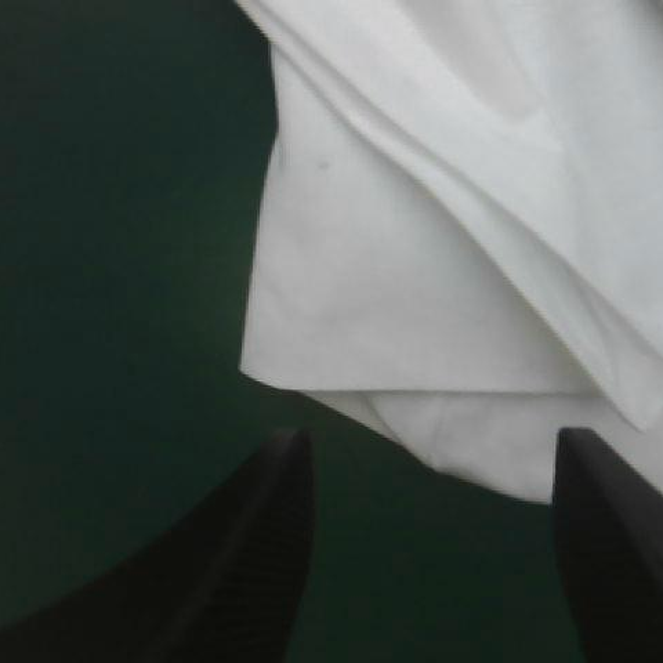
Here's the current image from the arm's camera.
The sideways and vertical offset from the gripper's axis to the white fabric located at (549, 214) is 3 centimeters right and 3 centimeters up.
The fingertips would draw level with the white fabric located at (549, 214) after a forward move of 6 centimeters.
